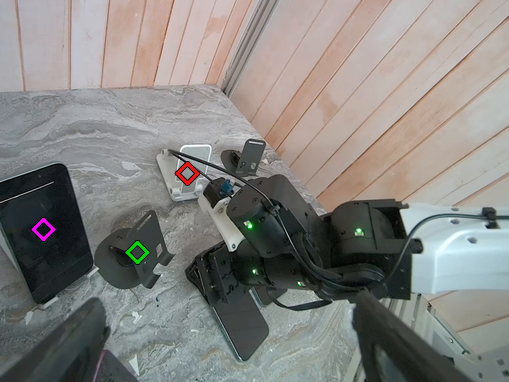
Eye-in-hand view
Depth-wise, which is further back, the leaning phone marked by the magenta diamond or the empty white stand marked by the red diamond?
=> the empty white stand
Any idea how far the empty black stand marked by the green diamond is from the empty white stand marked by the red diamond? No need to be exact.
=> roughly 0.17m
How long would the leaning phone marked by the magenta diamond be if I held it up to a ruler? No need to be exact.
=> roughly 0.14m
